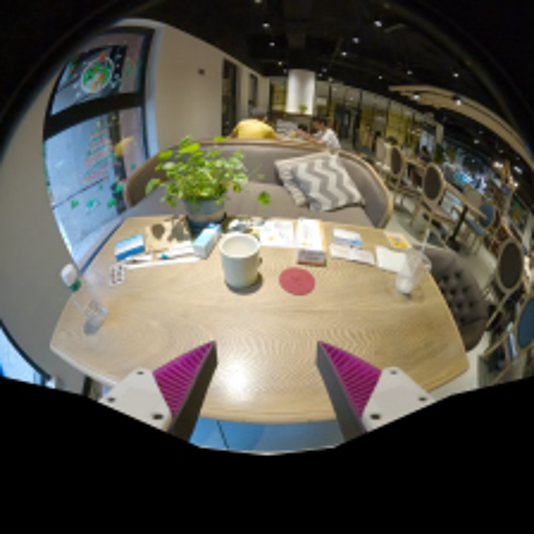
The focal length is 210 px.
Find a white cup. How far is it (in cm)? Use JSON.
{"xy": [241, 261], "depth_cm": 41.6}
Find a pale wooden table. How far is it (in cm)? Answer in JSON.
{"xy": [239, 334], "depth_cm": 39.1}
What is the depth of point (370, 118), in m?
4.28
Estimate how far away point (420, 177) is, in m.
2.91
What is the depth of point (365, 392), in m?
0.08
